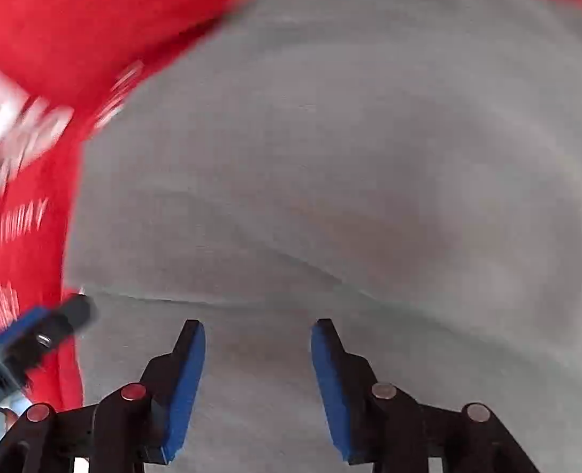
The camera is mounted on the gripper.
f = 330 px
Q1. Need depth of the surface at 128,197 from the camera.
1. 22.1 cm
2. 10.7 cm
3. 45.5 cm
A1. 1. 22.1 cm

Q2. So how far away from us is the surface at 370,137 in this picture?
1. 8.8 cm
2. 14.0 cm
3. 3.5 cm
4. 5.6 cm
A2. 2. 14.0 cm

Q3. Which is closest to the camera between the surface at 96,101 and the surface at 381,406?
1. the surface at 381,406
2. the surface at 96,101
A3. 1. the surface at 381,406

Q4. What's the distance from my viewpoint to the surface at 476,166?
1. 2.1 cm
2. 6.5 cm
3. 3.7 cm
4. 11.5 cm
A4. 4. 11.5 cm

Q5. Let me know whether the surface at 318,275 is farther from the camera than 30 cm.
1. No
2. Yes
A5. 1. No

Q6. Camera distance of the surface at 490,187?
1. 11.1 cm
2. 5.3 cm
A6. 1. 11.1 cm

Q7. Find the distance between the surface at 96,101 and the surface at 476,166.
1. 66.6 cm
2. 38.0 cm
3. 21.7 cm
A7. 2. 38.0 cm

